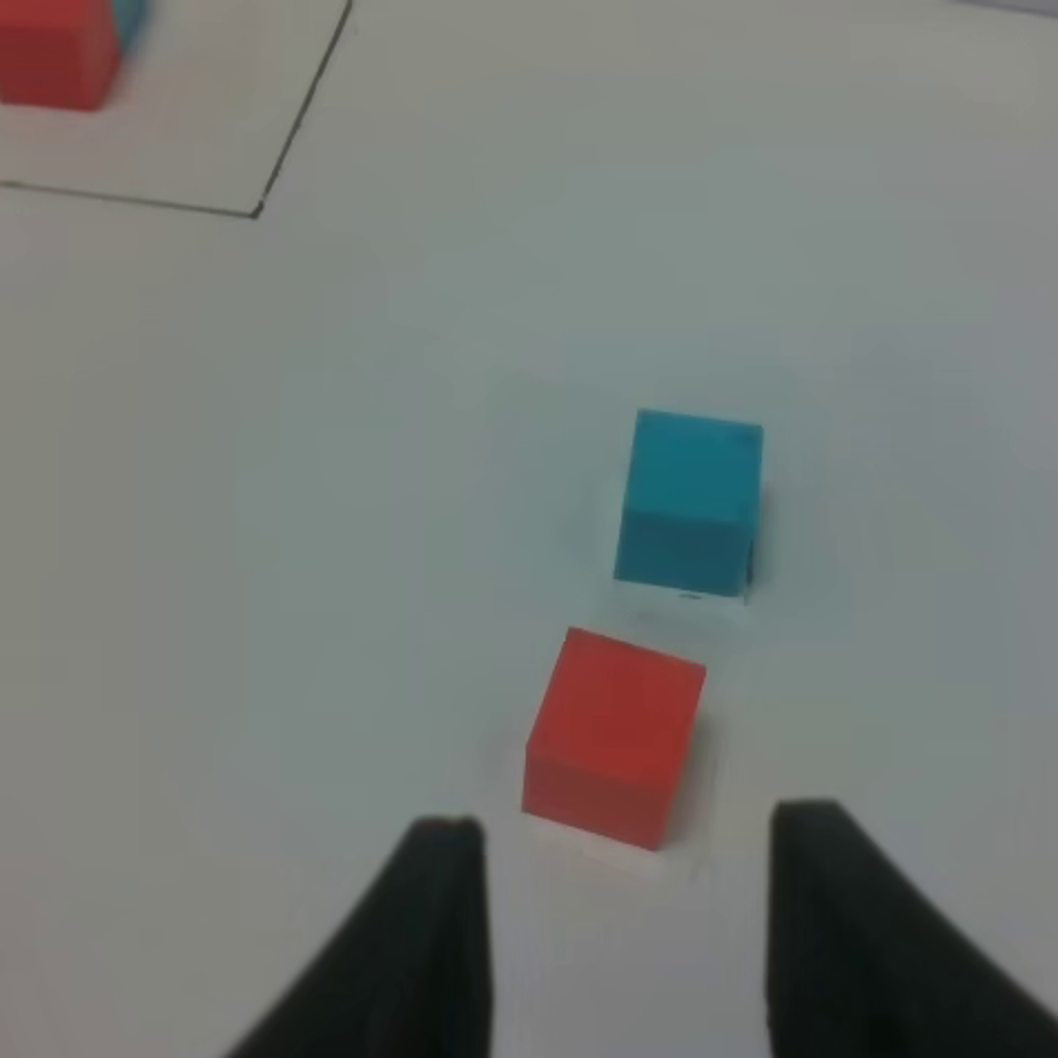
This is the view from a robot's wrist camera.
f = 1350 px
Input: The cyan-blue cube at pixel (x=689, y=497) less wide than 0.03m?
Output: No
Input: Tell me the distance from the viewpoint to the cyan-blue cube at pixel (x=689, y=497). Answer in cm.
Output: The camera is 41.1cm from the cyan-blue cube at pixel (x=689, y=497).
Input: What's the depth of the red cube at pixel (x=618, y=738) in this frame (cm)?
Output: It's roughly 36.3cm from the lens.
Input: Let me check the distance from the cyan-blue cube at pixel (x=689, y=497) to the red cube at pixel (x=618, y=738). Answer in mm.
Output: Roughly 85mm.
